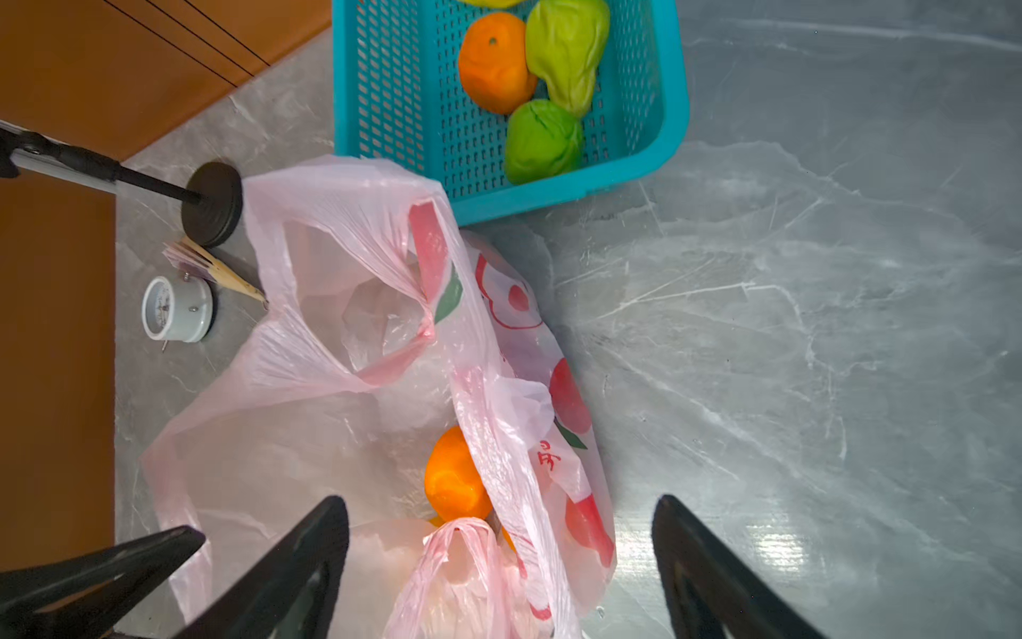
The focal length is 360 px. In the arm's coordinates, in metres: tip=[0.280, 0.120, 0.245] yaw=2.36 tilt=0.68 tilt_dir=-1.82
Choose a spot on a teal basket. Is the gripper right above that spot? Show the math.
Teal basket: pixel (410, 118)
Spot straight below the gripper: (599, 399)
Error right in the image ≈ -0.177 m
Error up in the image ≈ 0.264 m
Image right, in the arm's axes = (cos(yaw), sin(yaw)) = (cos(2.36), sin(2.36)) = (-0.710, 0.704)
Image up, in the arm's axes = (-sin(yaw), cos(yaw)) = (-0.704, -0.710)
Move = error right × image right + error up × image up = -0.177 × (-0.710, 0.704) + 0.264 × (-0.704, -0.710) = (-0.060, -0.312) m
Goal = tip + move = (0.280, 0.120) + (-0.060, -0.312) = (0.220, -0.192) m
Distance to move = √((-0.060)² + (-0.312)²) = 0.318 m
Lined up (within 0.02 m)? 0.318 ≥ 0.02, so no
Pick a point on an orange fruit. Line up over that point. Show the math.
Orange fruit: pixel (498, 83)
Spot straight below the gripper: (599, 399)
Error right in the image ≈ -0.073 m
Error up in the image ≈ 0.263 m
Image right, in the arm's axes = (cos(yaw), sin(yaw)) = (cos(2.36), sin(2.36)) = (-0.710, 0.704)
Image up, in the arm's axes = (-sin(yaw), cos(yaw)) = (-0.704, -0.710)
Move = error right × image right + error up × image up = -0.073 × (-0.710, 0.704) + 0.263 × (-0.704, -0.710) = (-0.133, -0.238) m
Goal = tip + move = (0.280, 0.120) + (-0.133, -0.238) = (0.147, -0.118) m
Distance to move = √((-0.133)² + (-0.238)²) = 0.273 m
Lined up to begin with (within 0.02 m)? 0.273 ≥ 0.02, so no
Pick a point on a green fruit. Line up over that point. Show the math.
Green fruit: pixel (544, 129)
Spot straight below the gripper: (599, 399)
Error right in the image ≈ -0.028 m
Error up in the image ≈ 0.201 m
Image right, in the arm's axes = (cos(yaw), sin(yaw)) = (cos(2.36), sin(2.36)) = (-0.710, 0.704)
Image up, in the arm's axes = (-sin(yaw), cos(yaw)) = (-0.704, -0.710)
Move = error right × image right + error up × image up = -0.028 × (-0.710, 0.704) + 0.201 × (-0.704, -0.710) = (-0.122, -0.162) m
Goal = tip + move = (0.280, 0.120) + (-0.122, -0.162) = (0.158, -0.042) m
Distance to move = √((-0.122)² + (-0.162)²) = 0.203 m
Lined up to begin with (within 0.02 m)? 0.203 ≥ 0.02, so no
